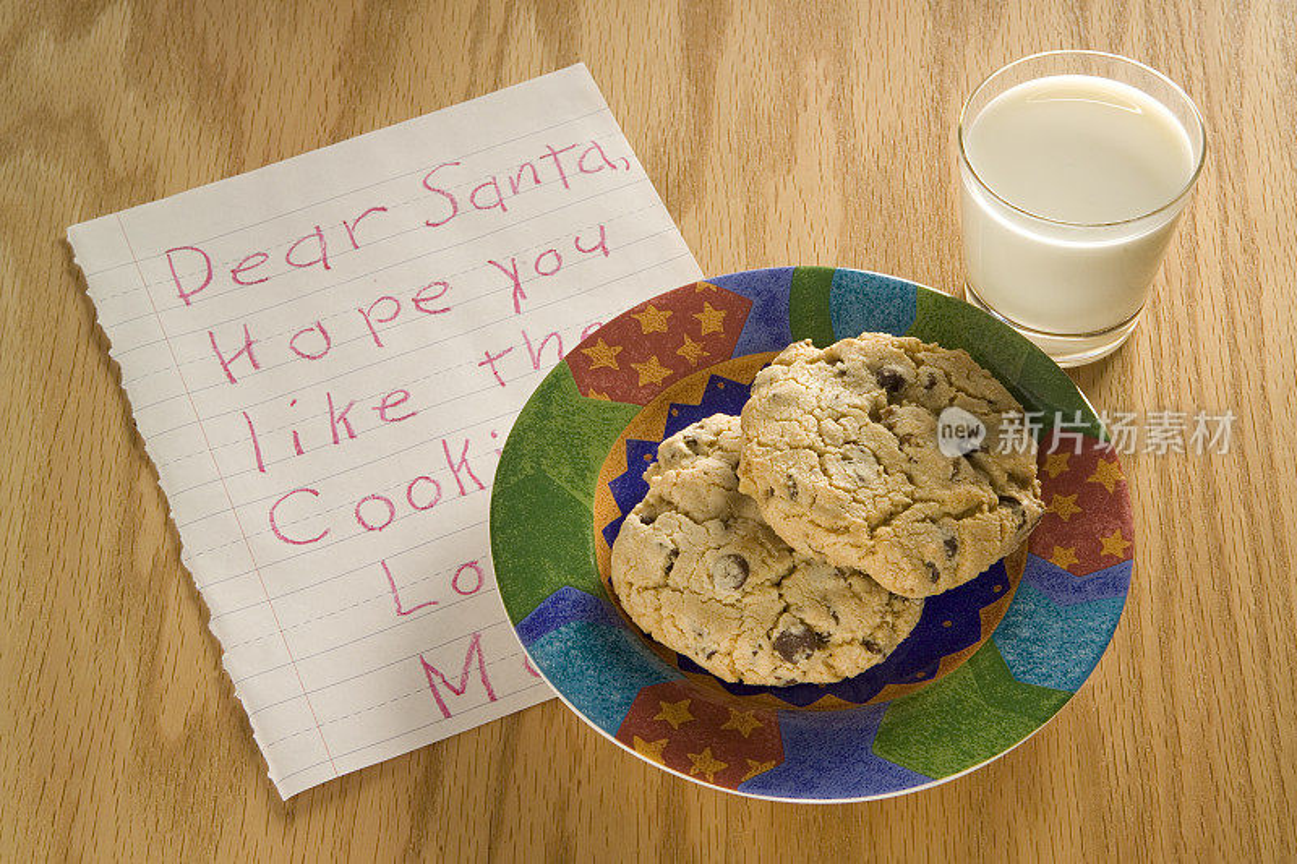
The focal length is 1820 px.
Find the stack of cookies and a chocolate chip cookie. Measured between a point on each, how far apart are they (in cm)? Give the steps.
Stack of cookies: at (826, 513), depth ≈ 48.9 cm
Chocolate chip cookie: at (741, 577), depth ≈ 50.2 cm
Difference in the image plane ≈ 2.9 cm
Depth difference = 50.2 - 48.9 = 1.3 cm
Distance = √(difference in the image plane² + depth difference²) = √(2.9² + 1.3²) = 3.2 cm
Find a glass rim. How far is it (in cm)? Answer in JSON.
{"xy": [1096, 55], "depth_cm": 57.1}
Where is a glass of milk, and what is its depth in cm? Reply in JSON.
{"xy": [1072, 193], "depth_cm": 55.9}
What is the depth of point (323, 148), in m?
0.67
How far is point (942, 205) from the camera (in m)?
0.64
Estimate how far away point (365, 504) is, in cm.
58.6
